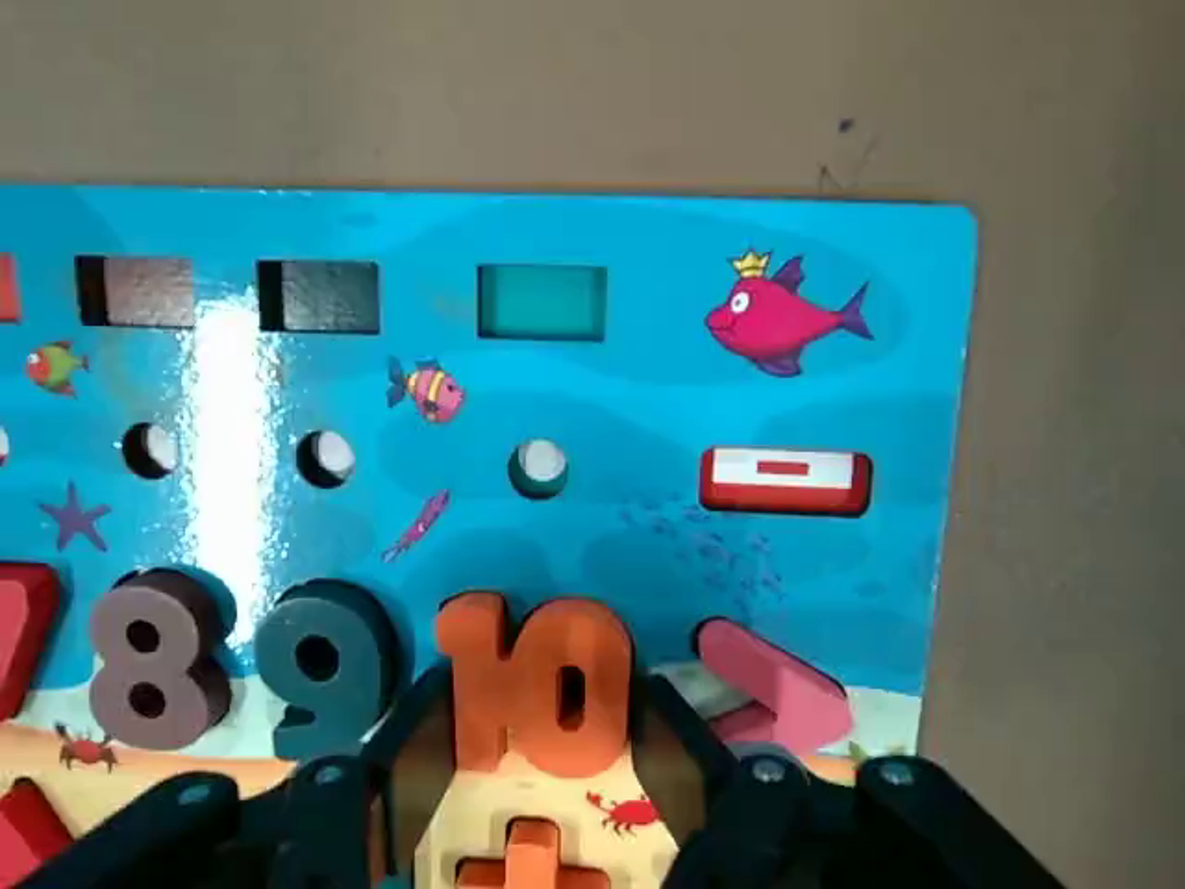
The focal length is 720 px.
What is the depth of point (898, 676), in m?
0.147
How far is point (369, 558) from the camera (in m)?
0.151
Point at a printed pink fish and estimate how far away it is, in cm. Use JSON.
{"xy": [434, 389], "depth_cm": 14.3}
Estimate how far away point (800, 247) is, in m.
0.133
